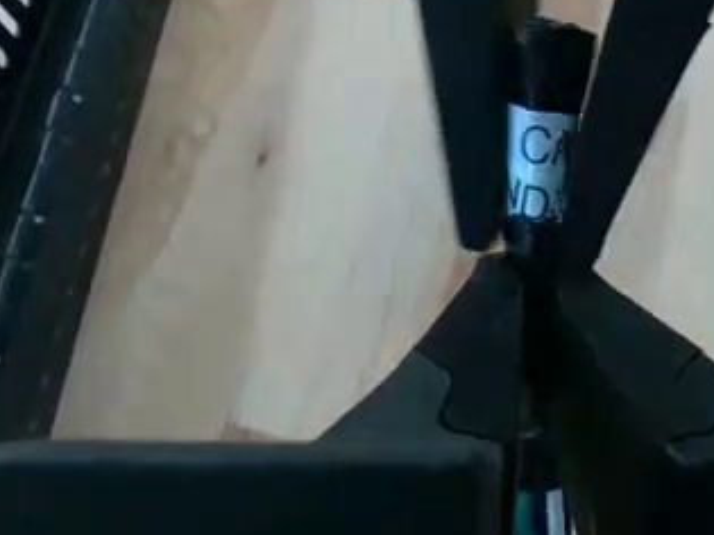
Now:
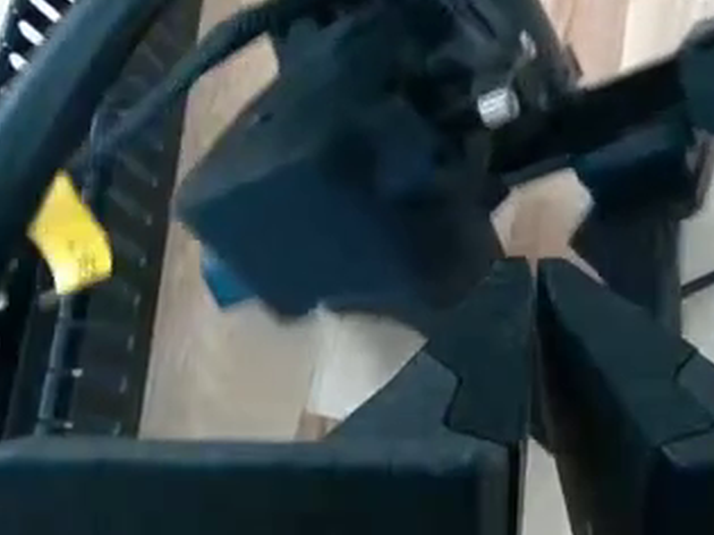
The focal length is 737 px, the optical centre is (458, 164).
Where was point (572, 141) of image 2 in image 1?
moved
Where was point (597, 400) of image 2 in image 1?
on the gripper
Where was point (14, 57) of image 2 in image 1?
out of view
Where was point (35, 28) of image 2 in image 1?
out of view
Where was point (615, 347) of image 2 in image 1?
on the gripper
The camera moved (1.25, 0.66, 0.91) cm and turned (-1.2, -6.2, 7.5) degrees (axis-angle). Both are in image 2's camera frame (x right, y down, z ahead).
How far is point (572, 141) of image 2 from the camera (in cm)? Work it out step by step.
Match in image 1: it moved, so can't triangulate
Estimated depth ≈ 18.0 cm
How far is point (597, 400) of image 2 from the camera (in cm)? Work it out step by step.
Match in image 1: it moves with the camera, so can't triangulate
Estimated depth ≈ 7.2 cm
